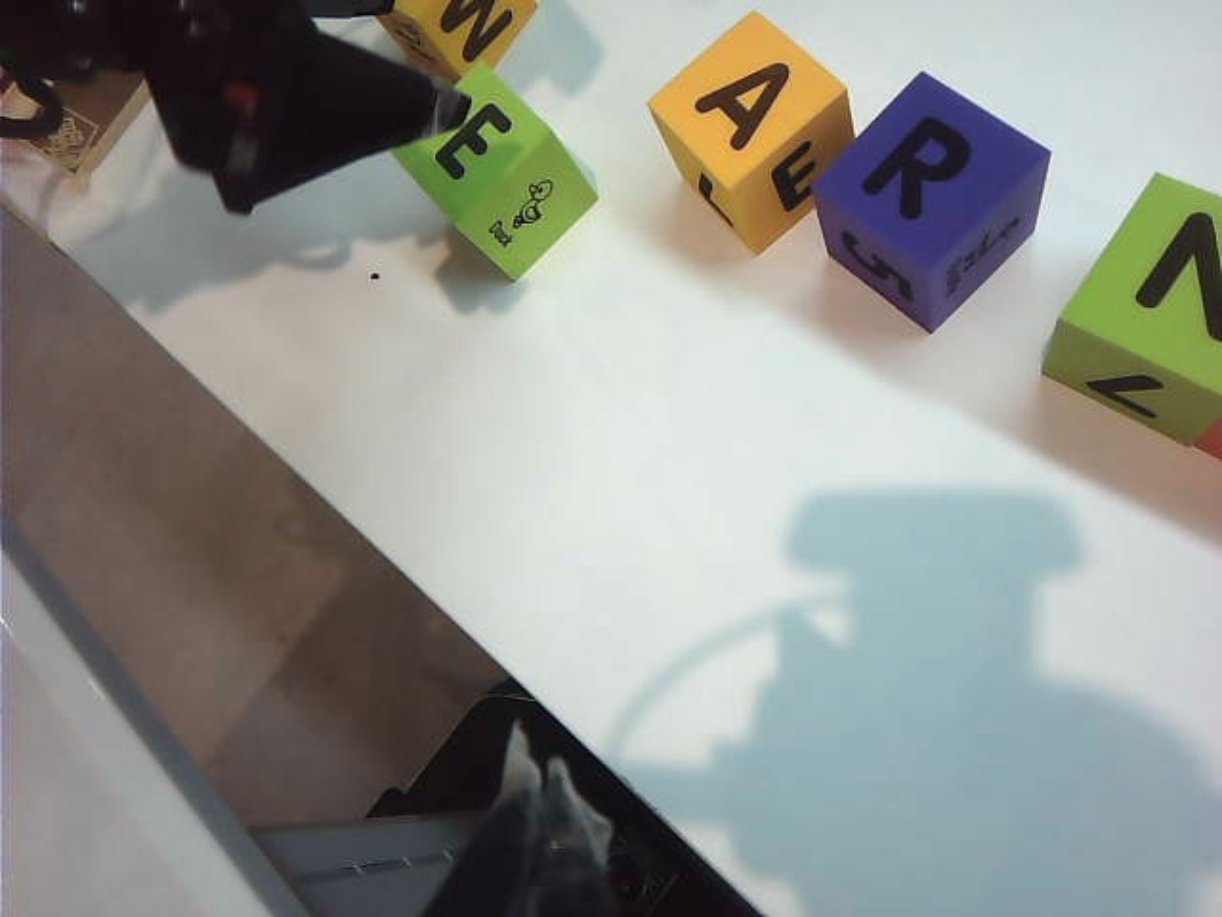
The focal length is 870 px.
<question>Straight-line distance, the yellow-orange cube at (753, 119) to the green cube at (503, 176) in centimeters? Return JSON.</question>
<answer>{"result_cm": 9.5}</answer>
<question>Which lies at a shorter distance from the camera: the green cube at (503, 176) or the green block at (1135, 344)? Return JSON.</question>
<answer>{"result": "green block"}</answer>
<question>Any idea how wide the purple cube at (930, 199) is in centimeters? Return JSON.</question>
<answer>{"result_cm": 6.7}</answer>
